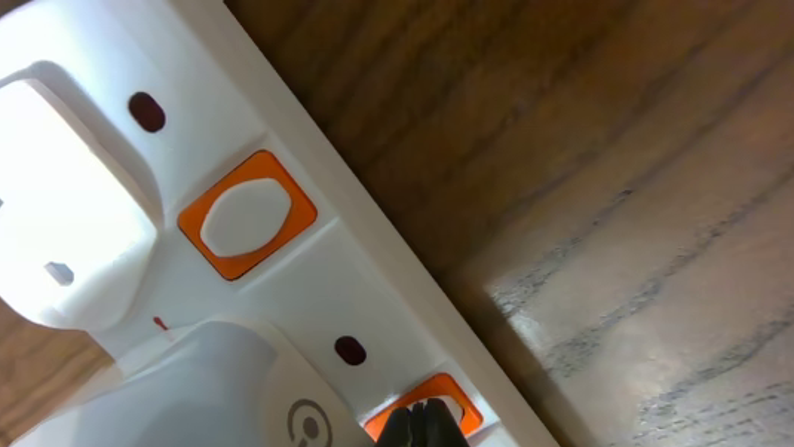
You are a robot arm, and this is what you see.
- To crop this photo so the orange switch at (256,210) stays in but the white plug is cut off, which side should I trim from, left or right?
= left
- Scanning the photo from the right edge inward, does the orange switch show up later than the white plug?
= no
